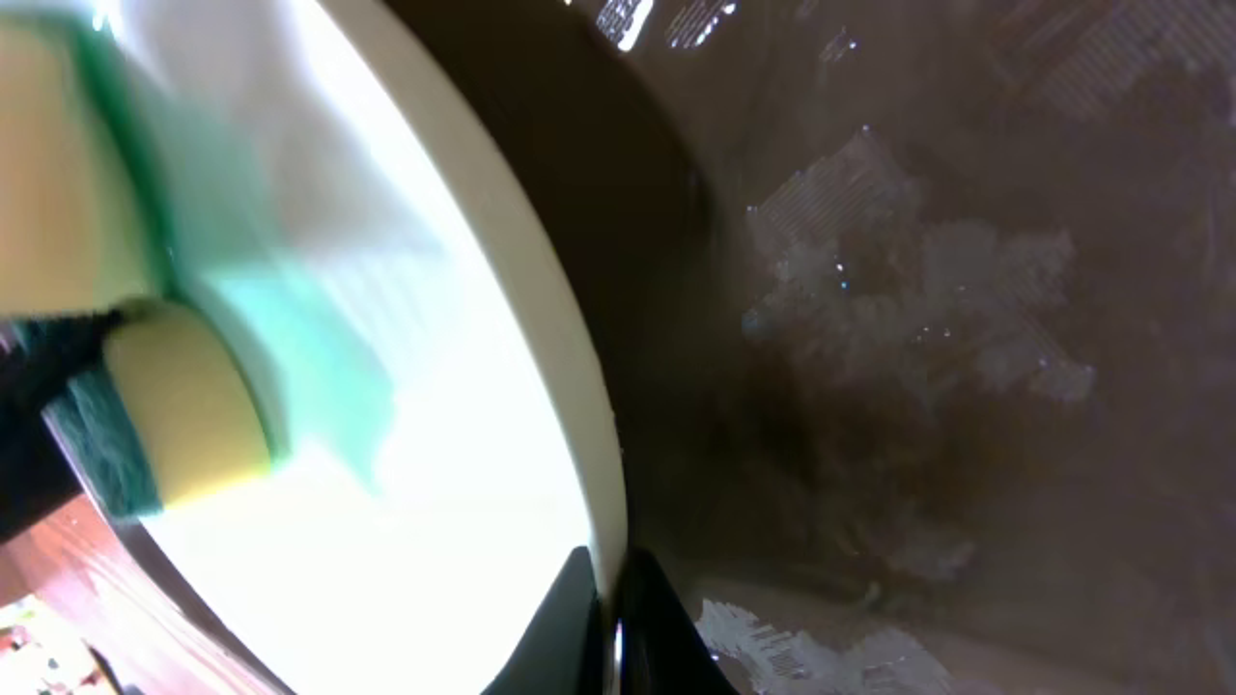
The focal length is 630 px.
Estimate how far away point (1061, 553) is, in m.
0.068
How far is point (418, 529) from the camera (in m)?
0.128
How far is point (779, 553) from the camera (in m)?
0.089
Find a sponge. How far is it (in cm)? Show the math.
Pixel: (168, 363)
Opposite edges: (147, 306), (220, 487)
Size in the image = √((220 − 147)² + (487 − 306)²) = 195 px
Actual size ≈ 4.3 cm
Depth = focal length × actual size ÷ size in the image = 630 × 4.3 ÷ 195 = 13.9 cm
